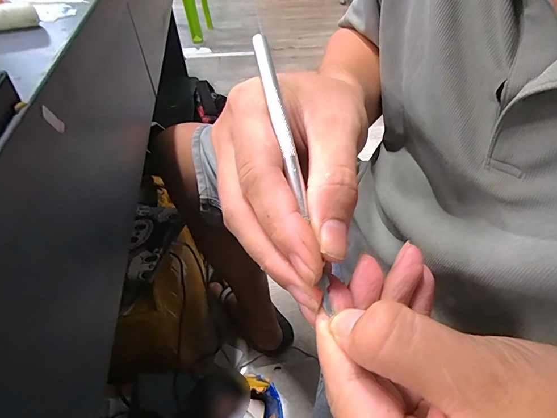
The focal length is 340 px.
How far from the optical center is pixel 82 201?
42.9 cm

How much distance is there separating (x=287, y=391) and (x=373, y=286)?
0.717 meters

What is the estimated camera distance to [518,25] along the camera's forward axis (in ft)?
0.548

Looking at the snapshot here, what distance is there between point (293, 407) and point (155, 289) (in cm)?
40.2

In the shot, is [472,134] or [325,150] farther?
[472,134]

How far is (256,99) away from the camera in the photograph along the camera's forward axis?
0.568 feet

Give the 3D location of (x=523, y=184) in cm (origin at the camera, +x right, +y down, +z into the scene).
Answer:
(14.4, -1.5, 18.8)

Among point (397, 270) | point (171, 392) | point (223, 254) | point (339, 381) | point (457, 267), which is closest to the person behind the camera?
point (339, 381)

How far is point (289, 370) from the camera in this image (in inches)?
31.64

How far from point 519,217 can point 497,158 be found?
0.124 ft

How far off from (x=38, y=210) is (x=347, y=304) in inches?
14.24

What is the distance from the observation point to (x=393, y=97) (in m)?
0.306

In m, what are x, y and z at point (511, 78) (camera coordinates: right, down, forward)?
(0.124, -0.070, 0.171)

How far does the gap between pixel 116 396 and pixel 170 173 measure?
0.367m

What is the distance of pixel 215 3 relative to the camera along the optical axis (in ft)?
7.500

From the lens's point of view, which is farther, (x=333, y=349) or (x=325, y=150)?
(x=325, y=150)

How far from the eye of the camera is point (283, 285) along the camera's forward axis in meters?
0.150

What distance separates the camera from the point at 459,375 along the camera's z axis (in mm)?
97

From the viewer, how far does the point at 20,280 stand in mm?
403

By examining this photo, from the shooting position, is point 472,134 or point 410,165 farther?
point 410,165

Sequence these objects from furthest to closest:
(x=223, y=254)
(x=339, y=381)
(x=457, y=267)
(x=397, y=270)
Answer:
(x=223, y=254) > (x=457, y=267) > (x=397, y=270) > (x=339, y=381)

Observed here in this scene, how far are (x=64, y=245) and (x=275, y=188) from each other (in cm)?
38.1

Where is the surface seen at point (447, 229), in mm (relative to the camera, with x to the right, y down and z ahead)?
(117, 14, 226)
